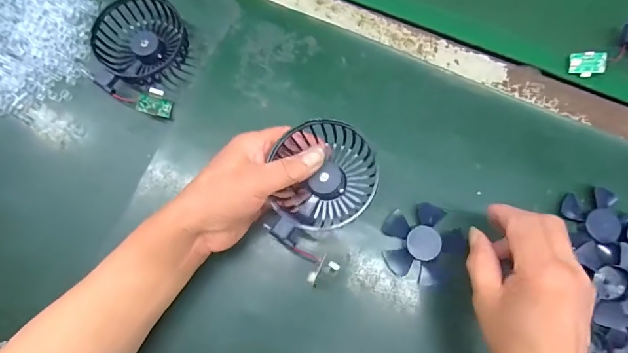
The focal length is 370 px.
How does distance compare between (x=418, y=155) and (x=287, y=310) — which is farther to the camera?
(x=418, y=155)

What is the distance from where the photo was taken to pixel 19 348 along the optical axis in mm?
272

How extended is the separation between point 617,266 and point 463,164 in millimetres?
153

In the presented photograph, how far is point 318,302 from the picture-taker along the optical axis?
33.4cm

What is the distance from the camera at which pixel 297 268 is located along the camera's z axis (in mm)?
338

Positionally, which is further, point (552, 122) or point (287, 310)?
point (552, 122)

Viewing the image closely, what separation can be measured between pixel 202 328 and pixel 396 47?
33.6 cm

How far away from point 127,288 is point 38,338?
75mm

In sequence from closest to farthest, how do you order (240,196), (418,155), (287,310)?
(240,196) → (287,310) → (418,155)

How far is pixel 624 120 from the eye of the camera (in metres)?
0.369

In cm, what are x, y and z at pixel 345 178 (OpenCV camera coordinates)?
(2.6, 0.2, 31.0)

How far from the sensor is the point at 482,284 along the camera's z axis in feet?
0.874

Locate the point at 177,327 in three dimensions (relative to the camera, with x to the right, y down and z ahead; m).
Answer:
(-0.123, 0.136, 0.332)

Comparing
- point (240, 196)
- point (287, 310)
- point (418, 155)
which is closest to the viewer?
point (240, 196)

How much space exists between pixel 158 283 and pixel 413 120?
0.272 meters

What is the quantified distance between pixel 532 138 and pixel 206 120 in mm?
324

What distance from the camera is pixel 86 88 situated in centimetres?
39.6

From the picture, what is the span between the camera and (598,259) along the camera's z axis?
0.329 meters

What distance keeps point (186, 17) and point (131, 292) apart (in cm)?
28.0

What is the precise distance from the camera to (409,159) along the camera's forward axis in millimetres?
368

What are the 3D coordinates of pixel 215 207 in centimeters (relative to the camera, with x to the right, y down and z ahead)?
(-7.3, 2.3, 27.1)

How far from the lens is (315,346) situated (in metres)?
0.326
